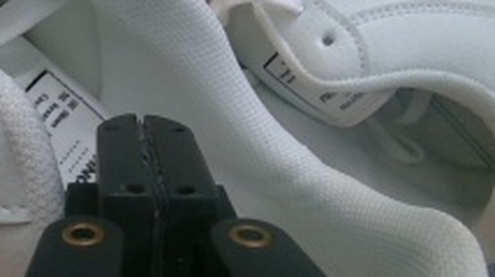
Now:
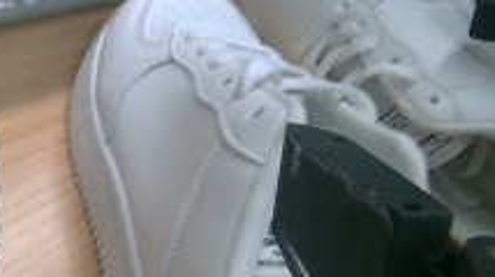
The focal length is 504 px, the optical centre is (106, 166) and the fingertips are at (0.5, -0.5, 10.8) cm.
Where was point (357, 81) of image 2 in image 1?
[222, 13]
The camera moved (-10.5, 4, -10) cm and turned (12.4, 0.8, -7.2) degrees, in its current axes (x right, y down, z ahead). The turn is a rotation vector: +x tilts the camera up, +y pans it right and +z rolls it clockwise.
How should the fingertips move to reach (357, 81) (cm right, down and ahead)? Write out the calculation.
Same point in image 1: (222, 13)
Lens distortion: small
Without the rotation = (222, 13) rotated by (-12.4, -0.8, 7.2) degrees = (221, 141)
Shift in x = 221 - 357 = -136 px
Pixels from centre = 221 - 106 = 115 px
Depth = (focal length * move right - pixels from centre * move ahead) / shift = (504 * (-10.5) - 115 * (-10)) / (-136) = (-5292 - (-1150)) / (-136) = -4142 / (-136) = 30.5 cm
Right of the camera = (x - centre x) * depth / focal length = (357 - 106) * 30.5 / 504 = 15.2 cm
Down from the camera = (y - centre y) * depth / focal length = (81 - 166) * 30.5 / 504 = -5.1 cm
From the fingertips = (right, down, depth) - fingertips = (15.2, -5.1, 30.5) - (0.5, -0.5, 10.8) = (14.7, -4.6, 19.7) cm
Between the fingers? no
